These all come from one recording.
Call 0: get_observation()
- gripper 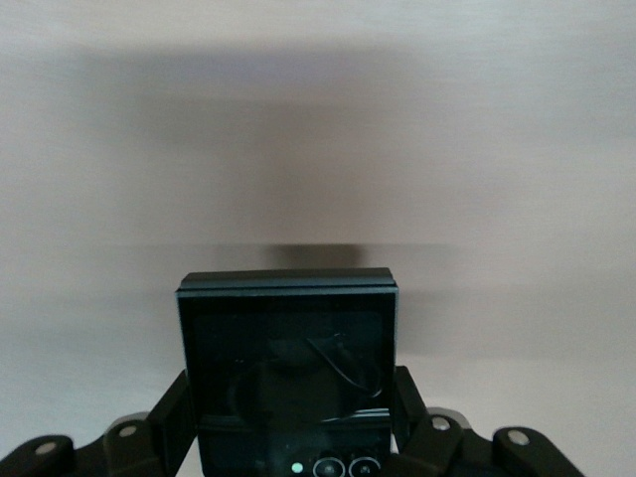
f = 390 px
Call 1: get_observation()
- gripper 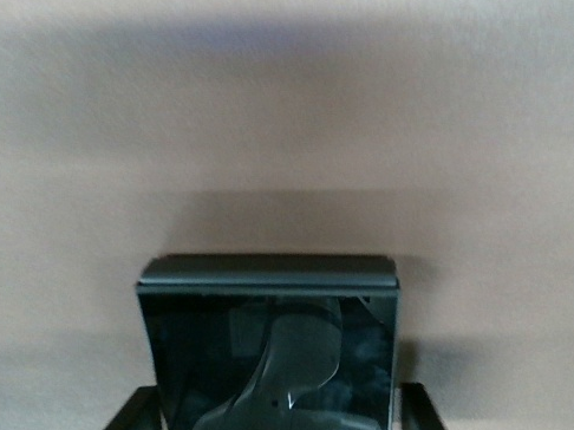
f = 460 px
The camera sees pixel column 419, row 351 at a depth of fourteen centimetres.
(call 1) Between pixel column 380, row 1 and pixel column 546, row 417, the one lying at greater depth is pixel column 546, row 417.
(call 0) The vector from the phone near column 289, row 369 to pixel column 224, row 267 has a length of six centimetres.
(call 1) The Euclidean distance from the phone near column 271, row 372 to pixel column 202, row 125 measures seven centimetres.
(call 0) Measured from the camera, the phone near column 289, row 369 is thirteen centimetres away.
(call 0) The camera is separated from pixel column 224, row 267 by seventeen centimetres.
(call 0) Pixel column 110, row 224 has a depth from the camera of sixteen centimetres.
